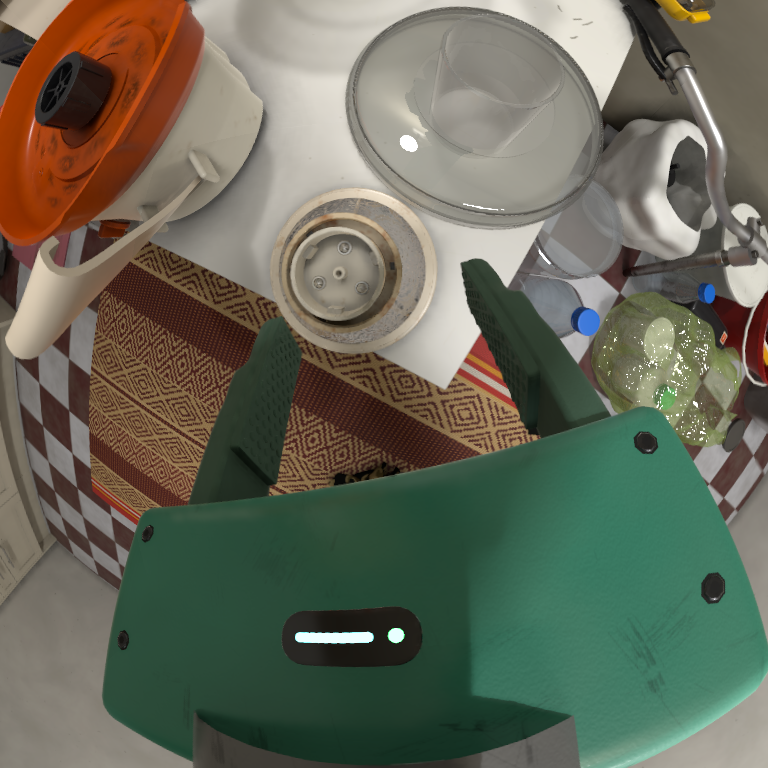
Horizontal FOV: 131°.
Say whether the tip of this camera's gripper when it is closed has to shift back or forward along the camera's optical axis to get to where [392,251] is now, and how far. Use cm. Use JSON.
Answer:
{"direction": "forward", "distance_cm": 5.2}

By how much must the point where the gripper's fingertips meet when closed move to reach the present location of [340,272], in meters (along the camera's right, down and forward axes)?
(-0.024, -0.037, 0.065)

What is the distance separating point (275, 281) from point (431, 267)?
0.119 metres

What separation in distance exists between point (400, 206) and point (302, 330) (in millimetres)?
121

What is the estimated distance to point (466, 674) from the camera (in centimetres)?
2.7

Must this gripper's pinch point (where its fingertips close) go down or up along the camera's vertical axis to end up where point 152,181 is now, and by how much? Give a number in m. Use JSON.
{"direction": "up", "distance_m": 0.086}

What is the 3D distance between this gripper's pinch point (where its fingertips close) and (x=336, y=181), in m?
0.146

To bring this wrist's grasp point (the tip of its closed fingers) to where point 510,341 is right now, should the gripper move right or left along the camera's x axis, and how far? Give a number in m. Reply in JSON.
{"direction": "right", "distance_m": 0.037}

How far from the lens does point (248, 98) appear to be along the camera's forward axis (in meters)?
0.163

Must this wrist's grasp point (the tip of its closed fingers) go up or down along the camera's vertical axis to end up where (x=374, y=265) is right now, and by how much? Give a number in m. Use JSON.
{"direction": "up", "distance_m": 0.037}

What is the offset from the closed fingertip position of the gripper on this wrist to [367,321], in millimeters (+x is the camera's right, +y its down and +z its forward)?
(-7, -5, 68)

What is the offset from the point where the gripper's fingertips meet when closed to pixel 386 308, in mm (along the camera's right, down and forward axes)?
(5, -13, 65)

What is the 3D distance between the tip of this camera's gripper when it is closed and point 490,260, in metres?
0.140

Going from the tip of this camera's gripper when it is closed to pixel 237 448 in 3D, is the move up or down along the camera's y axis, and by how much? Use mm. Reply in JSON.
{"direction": "down", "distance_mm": 53}

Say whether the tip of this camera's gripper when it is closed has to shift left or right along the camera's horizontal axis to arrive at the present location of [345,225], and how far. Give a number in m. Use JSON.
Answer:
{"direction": "left", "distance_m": 0.020}

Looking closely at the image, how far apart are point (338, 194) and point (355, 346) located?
0.118 m

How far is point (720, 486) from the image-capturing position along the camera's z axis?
774 millimetres

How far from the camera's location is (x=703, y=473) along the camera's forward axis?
753mm

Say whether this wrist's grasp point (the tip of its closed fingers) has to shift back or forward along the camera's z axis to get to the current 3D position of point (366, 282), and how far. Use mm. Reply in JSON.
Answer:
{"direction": "forward", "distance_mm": 65}

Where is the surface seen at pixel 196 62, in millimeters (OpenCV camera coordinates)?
(-93, -160, 92)
